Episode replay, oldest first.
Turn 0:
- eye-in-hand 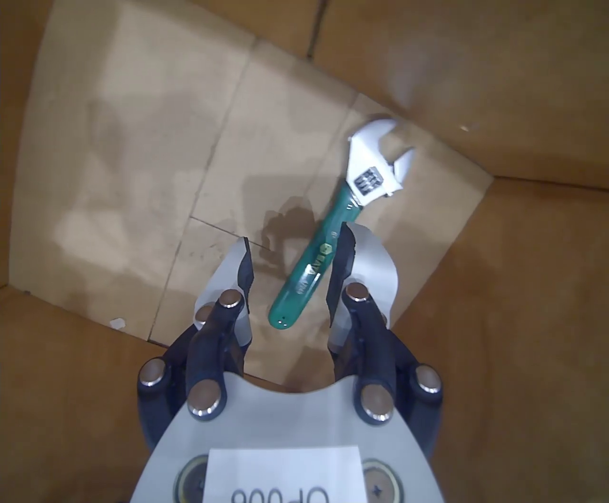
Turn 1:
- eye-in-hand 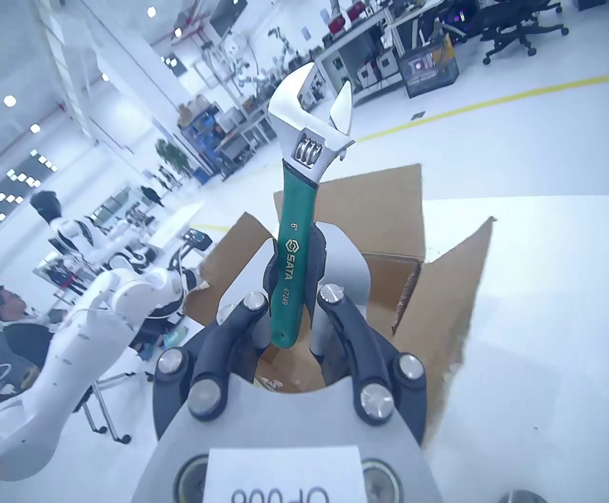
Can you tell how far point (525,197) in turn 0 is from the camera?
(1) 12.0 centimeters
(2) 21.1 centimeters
(1)
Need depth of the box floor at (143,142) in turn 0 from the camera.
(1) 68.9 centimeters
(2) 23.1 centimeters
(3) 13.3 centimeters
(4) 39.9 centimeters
(3)
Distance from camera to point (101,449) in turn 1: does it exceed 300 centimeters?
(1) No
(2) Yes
(1)
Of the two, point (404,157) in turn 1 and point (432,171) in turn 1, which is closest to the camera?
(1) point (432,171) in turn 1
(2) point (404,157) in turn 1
(1)
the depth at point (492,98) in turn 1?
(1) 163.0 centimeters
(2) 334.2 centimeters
(1)
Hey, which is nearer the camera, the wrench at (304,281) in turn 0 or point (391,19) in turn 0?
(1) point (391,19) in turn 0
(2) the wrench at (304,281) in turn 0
(1)
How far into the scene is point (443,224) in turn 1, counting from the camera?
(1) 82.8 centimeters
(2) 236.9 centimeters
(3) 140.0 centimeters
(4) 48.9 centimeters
(4)
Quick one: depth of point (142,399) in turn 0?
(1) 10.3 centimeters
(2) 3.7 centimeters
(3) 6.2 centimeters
(3)
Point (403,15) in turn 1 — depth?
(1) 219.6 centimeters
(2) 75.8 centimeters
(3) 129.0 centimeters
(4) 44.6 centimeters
(1)
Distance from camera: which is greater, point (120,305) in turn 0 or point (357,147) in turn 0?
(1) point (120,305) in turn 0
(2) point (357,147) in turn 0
(1)
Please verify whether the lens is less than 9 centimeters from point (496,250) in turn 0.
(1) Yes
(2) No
(2)
